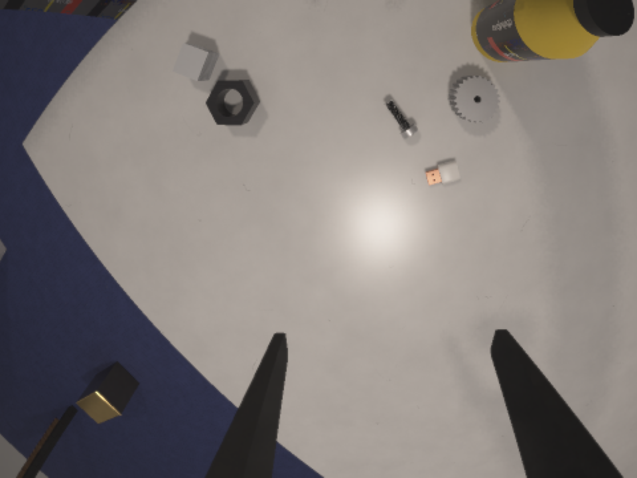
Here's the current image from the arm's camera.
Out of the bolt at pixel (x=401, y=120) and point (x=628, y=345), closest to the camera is the bolt at pixel (x=401, y=120).
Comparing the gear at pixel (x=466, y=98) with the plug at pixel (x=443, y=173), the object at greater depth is the plug.
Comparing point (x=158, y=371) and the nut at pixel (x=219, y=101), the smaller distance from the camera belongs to the nut at pixel (x=219, y=101).
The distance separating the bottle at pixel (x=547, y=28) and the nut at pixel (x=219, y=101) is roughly 25.9 centimetres.
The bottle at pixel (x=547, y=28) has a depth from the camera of 15.5 centimetres.
